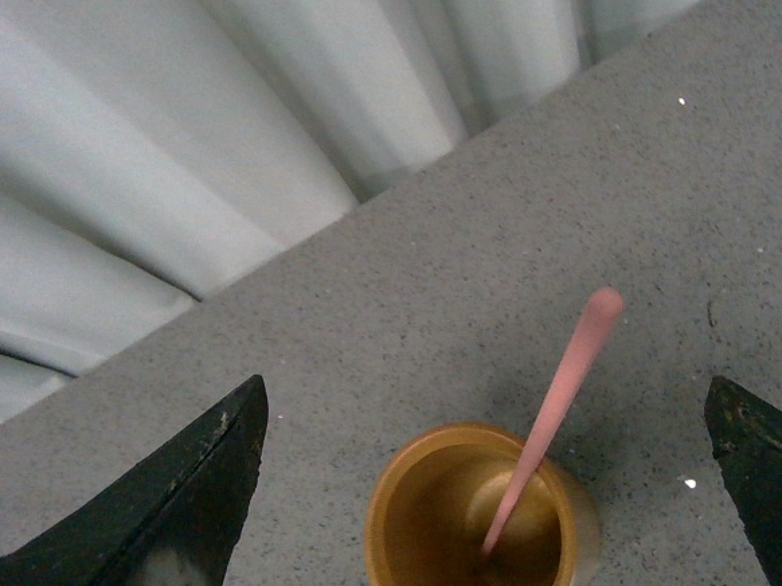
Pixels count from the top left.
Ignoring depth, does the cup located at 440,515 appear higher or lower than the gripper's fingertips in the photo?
Lower
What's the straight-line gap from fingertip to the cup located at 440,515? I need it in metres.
Approximately 0.189 m
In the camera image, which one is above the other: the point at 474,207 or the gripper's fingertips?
The point at 474,207
